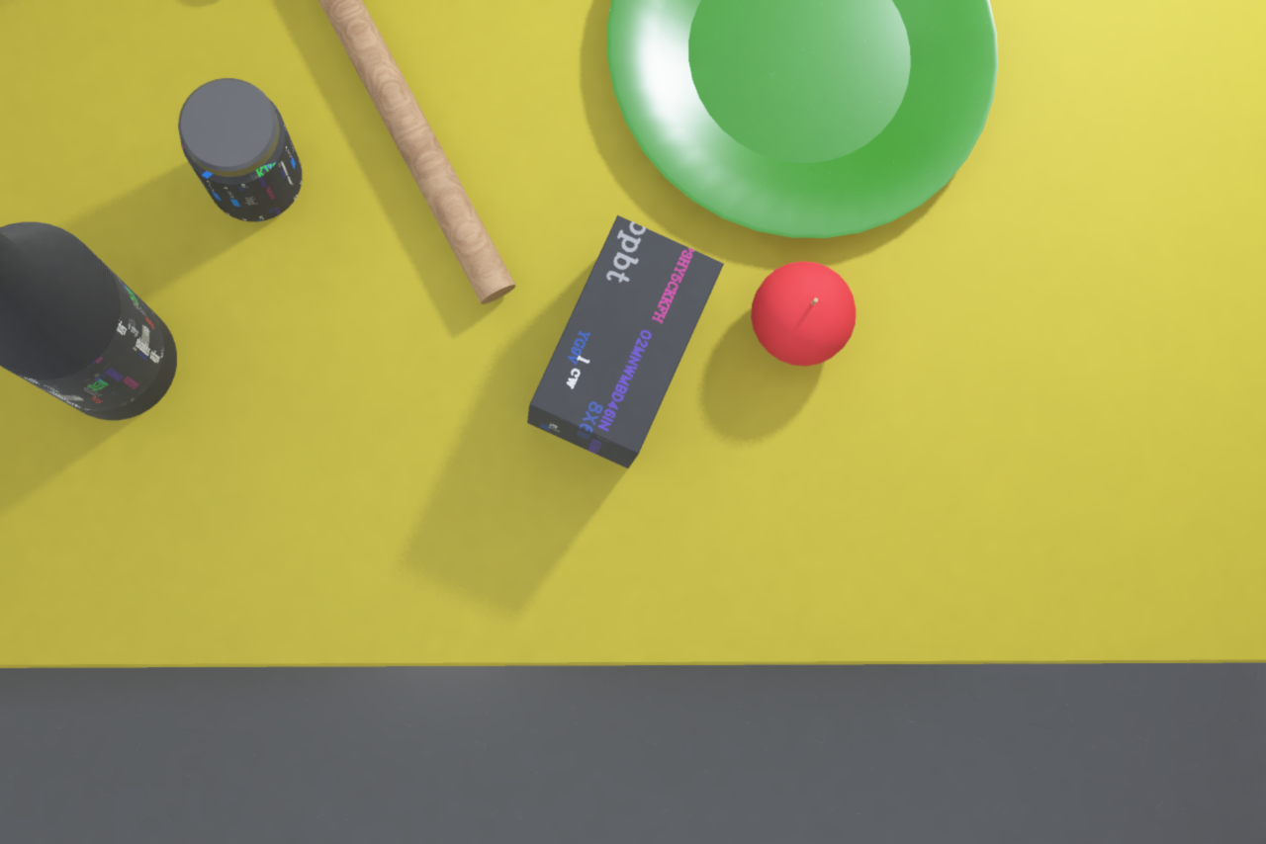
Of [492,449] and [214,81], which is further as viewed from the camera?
[492,449]

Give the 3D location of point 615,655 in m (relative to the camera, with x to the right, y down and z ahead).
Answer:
(-0.011, 0.146, 0.990)

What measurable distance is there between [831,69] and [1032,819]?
988mm

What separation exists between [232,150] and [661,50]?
293mm

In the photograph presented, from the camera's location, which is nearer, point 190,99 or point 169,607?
point 190,99

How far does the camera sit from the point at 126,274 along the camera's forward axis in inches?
39.33

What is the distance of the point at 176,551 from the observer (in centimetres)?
97.7

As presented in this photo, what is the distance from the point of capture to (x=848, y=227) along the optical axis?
102.2 cm

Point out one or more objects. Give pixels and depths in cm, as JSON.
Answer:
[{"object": "box", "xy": [623, 342], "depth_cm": 94.1}]

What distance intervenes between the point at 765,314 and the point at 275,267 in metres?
0.310

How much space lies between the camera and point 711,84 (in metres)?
1.044

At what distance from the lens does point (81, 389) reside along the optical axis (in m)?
0.877

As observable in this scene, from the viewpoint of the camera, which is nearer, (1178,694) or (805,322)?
(805,322)

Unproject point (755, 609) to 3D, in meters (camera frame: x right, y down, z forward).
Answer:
(0.077, 0.118, 1.001)

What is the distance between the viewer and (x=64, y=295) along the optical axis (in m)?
0.782

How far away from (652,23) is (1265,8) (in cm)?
42.4

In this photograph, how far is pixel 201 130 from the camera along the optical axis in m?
0.906

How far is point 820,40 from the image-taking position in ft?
3.460
